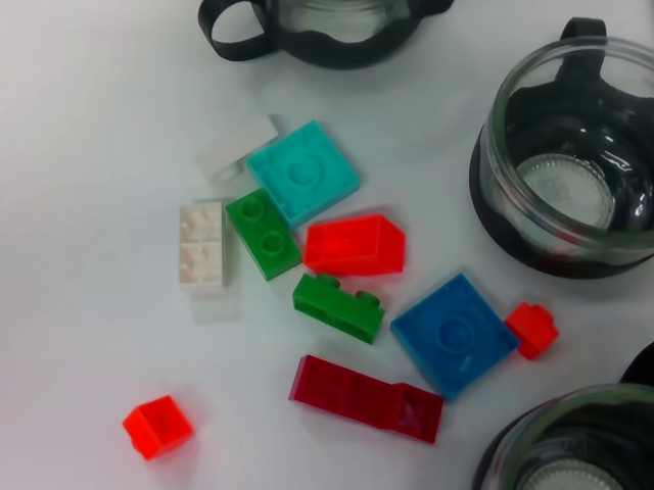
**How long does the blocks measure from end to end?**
Maybe 3.2 cm.

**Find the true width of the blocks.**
Probably around 1.3 cm.

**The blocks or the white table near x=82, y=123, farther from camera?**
I think the white table.

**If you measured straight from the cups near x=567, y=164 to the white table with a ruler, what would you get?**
Roughly 19.3 cm.

